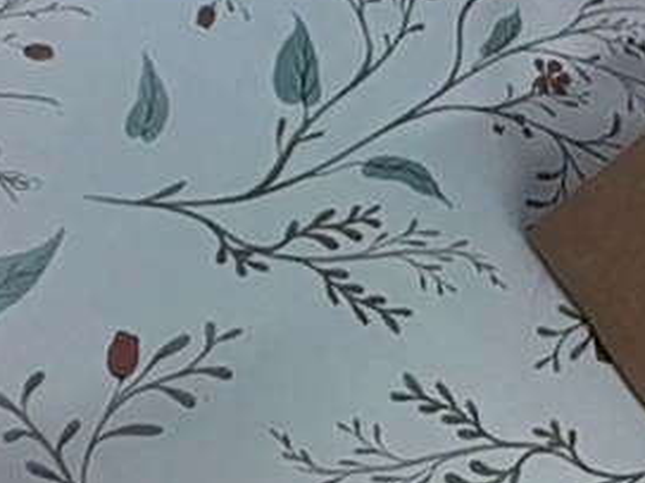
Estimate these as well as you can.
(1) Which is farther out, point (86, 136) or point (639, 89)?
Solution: I think point (639, 89).
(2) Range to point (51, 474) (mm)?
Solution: The camera is 168 mm from point (51, 474).
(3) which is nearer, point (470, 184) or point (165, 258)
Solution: Closer: point (165, 258)
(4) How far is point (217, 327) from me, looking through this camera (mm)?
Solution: 193 mm.
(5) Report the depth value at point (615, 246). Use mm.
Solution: It's about 203 mm away.
